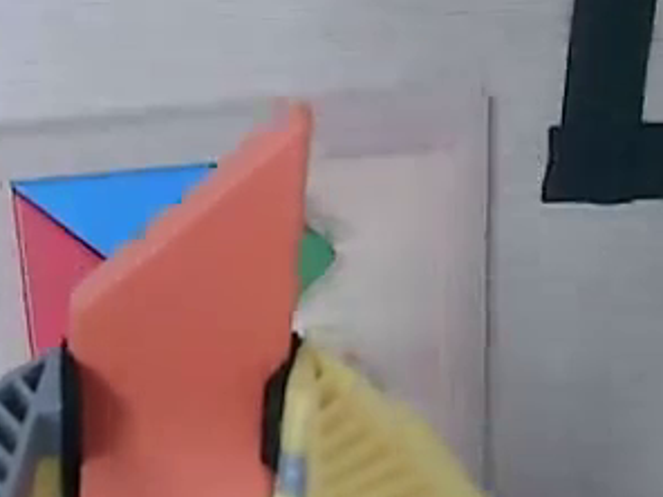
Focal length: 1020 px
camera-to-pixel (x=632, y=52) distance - 0.244 m
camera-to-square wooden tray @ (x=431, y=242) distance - 0.252 m
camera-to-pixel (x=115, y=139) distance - 0.230 m
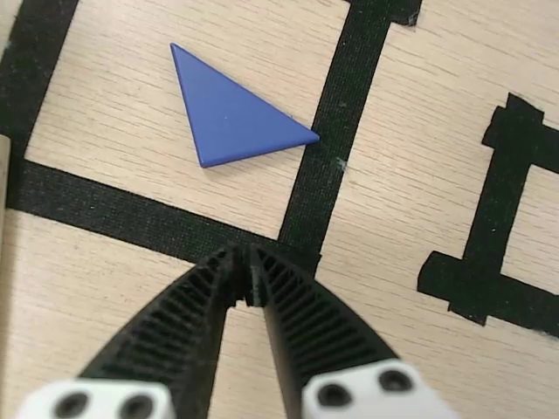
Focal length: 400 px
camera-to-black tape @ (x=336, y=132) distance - 0.164 m
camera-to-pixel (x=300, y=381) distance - 0.083 m
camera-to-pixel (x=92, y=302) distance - 0.151 m
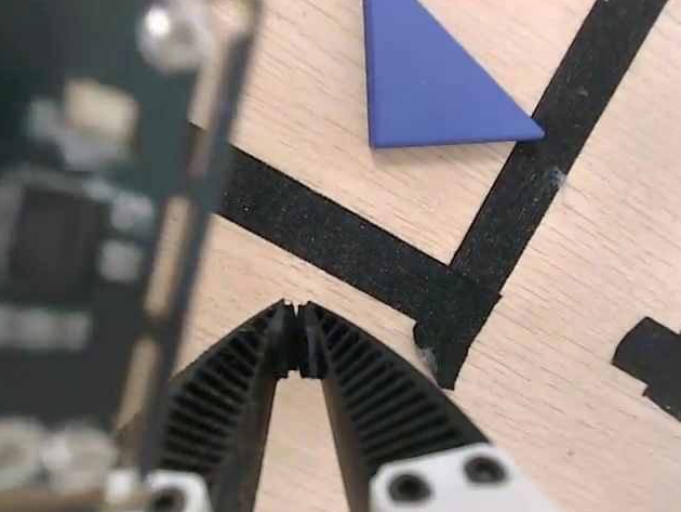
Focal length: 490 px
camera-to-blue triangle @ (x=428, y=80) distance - 0.128 m
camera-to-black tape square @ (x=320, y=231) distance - 0.139 m
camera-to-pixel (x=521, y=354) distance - 0.152 m
